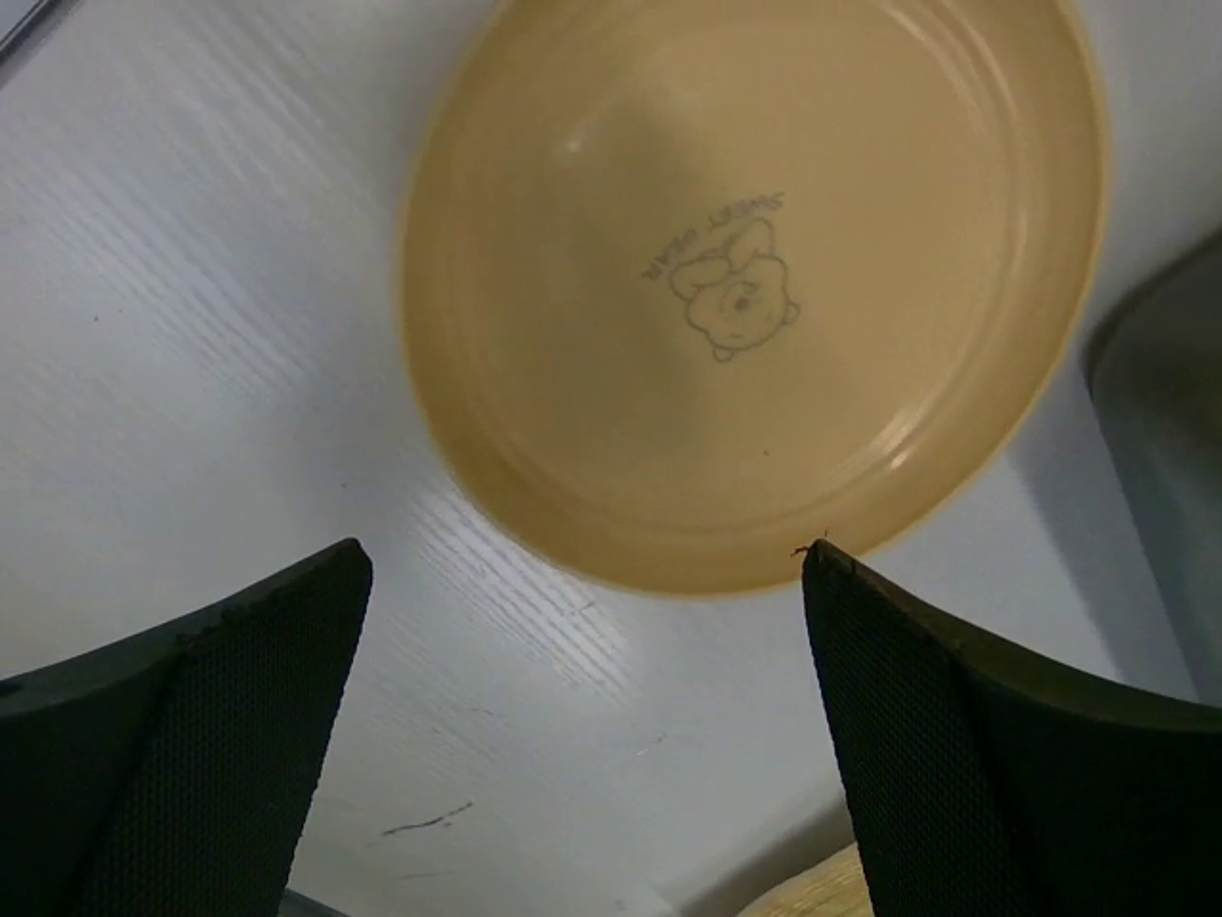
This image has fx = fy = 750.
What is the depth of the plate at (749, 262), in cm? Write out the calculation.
Physical size: about 19.7 cm
Edge pixels: (401, 298), (1081, 298)
Size in the image = 1081 - 401 = 680 px
Depth = focal length * physical size / size in the image = 750 * 19.7 / 680 = 21.7 cm
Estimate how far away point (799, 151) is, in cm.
20.6
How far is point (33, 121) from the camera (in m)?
0.174
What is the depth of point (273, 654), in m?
0.107
